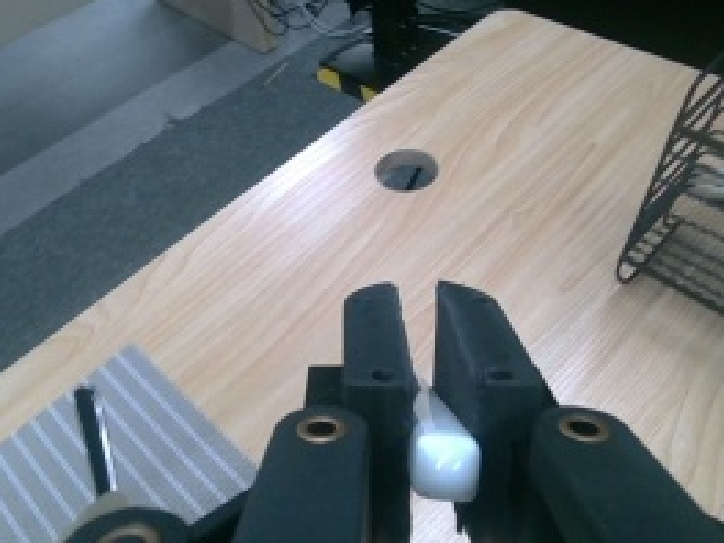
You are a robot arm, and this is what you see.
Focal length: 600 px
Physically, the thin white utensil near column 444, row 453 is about 13 mm in length.
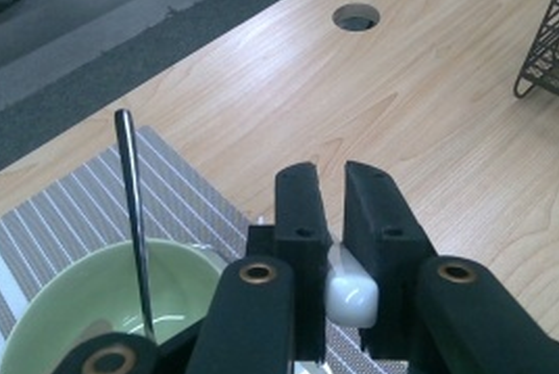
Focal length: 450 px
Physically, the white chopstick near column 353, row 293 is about 13 mm in length.
